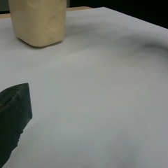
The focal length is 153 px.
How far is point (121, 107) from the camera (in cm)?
20.6
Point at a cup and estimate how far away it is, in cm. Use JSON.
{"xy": [38, 21], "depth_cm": 25.9}
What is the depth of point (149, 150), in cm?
16.2
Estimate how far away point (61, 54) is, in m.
0.293
